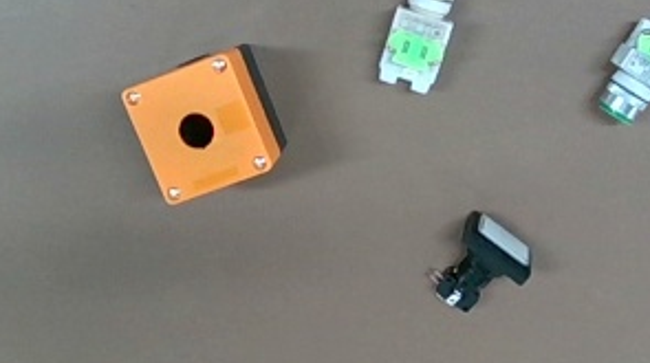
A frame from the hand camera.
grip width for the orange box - 0.082 meters
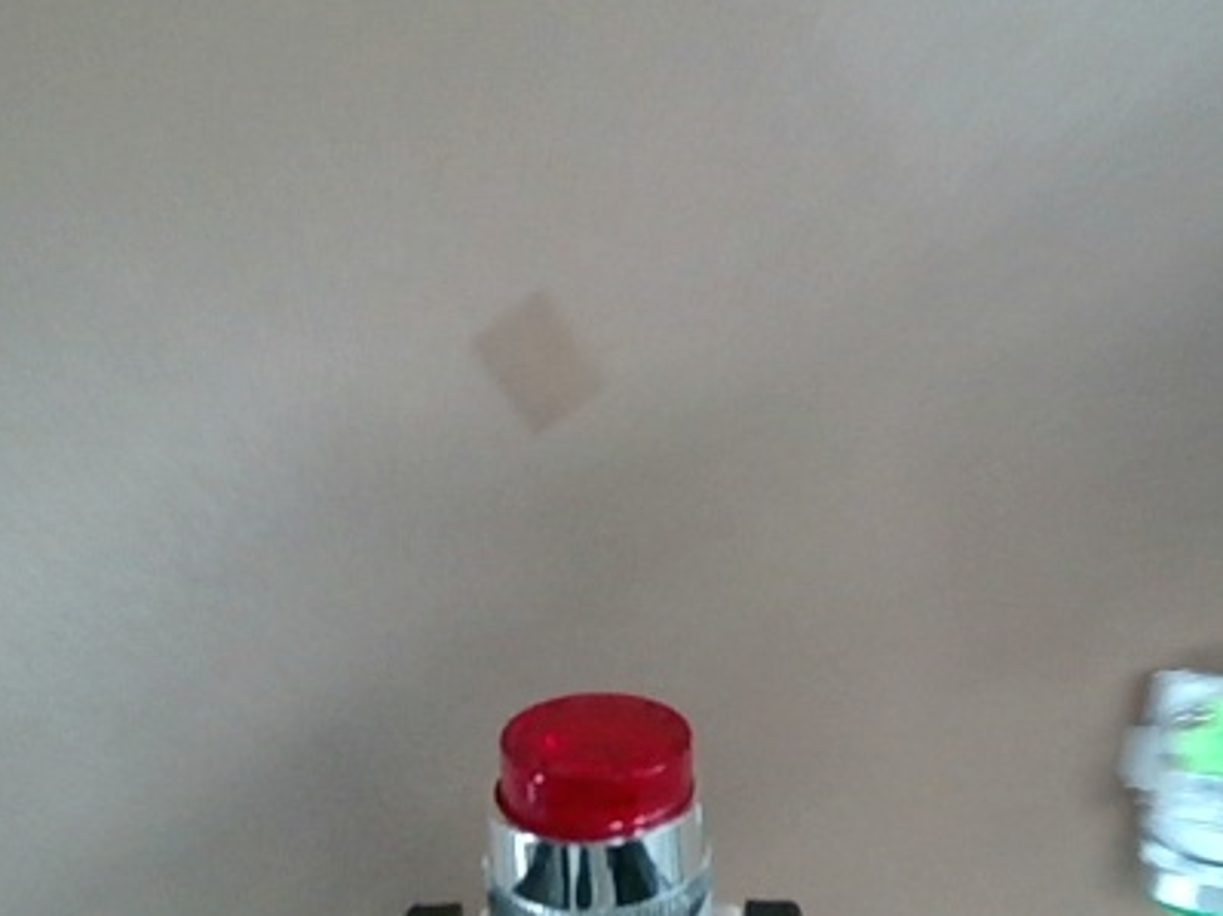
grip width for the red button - 0.022 meters
